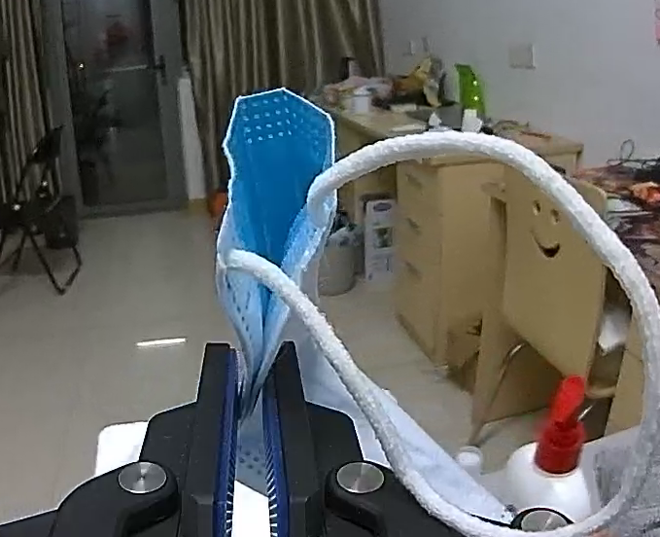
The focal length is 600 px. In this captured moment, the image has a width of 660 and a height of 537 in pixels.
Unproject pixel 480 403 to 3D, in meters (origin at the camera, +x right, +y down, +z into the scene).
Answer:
(0.433, 0.385, 1.645)

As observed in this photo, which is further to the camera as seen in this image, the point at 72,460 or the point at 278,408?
the point at 72,460

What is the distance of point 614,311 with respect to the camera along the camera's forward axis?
3.603 ft

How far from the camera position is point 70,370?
203.1 centimetres

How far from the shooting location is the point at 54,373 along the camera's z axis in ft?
6.562

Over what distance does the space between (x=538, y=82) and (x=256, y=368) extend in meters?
2.245

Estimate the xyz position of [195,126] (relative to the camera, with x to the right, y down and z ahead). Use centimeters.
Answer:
(-83.6, -88.5, 362.3)

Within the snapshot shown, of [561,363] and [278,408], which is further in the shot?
[561,363]

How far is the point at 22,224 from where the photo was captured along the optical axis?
272.1cm

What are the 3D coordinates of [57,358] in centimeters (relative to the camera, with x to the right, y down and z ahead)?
(-102.3, 36.3, 210.3)

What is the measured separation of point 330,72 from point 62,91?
1.709 m

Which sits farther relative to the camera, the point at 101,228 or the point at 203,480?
the point at 101,228

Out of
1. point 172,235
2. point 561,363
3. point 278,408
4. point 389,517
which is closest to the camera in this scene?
point 389,517

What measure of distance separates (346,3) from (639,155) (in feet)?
7.988

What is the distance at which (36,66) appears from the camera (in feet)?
10.339

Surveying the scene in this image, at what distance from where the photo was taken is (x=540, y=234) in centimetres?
121.8

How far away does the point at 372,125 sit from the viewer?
2357mm

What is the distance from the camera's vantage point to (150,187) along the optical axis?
12.416 feet

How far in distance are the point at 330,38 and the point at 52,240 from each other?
2.087m

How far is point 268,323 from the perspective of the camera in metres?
0.101

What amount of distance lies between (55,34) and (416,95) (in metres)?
2.241

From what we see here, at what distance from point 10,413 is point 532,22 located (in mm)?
2311

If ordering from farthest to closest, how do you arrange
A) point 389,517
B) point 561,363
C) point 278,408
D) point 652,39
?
1. point 652,39
2. point 561,363
3. point 278,408
4. point 389,517
